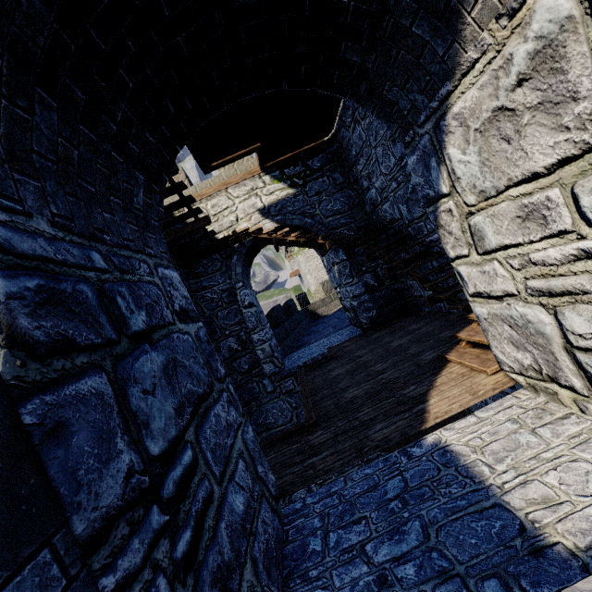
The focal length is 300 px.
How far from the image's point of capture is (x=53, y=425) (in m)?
1.04

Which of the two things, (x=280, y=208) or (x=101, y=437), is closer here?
(x=101, y=437)

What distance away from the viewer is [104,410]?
4.19ft

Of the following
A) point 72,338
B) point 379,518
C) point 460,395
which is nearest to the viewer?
point 72,338

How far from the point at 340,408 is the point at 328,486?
167cm

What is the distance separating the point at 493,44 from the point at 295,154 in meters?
7.89

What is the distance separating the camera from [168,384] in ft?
6.26

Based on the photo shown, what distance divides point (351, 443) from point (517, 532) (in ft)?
6.37

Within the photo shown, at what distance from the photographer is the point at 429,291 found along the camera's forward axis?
7.65m

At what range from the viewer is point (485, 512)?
207 cm

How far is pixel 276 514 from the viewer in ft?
8.95

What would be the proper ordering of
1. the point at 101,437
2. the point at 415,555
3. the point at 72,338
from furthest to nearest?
the point at 415,555, the point at 72,338, the point at 101,437

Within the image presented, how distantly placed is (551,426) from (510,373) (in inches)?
29.2

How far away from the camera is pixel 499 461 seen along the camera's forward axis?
2.43m

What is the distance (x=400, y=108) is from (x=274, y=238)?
5.27m

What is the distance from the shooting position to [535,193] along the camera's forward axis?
2.04m

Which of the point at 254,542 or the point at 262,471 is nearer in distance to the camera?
the point at 254,542

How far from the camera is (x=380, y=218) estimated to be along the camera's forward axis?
27.9 ft

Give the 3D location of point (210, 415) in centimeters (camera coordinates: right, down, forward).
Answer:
(-67, 93, 231)

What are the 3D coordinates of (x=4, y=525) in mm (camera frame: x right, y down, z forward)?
(-787, 620, 798)

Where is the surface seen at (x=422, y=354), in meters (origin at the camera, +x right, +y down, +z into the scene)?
(2.27, 1.06, 5.33)

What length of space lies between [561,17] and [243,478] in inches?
138
